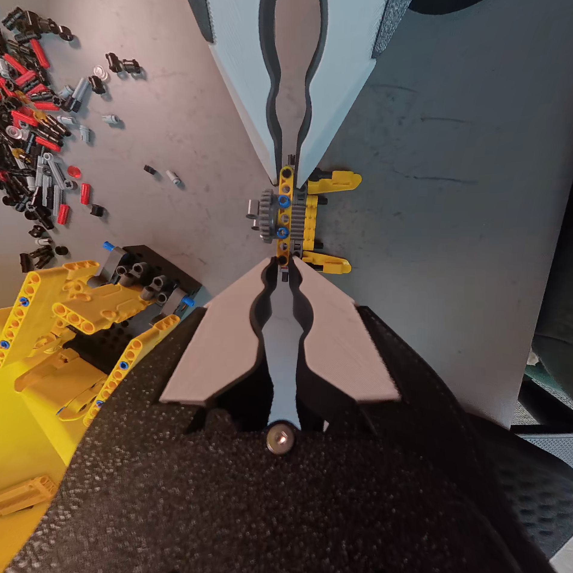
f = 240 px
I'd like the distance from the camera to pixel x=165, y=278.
173mm
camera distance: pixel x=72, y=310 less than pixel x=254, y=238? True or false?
True
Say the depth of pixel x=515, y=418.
359mm
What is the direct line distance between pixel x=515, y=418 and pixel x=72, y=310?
538mm
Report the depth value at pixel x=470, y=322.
193mm
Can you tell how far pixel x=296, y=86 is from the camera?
165mm
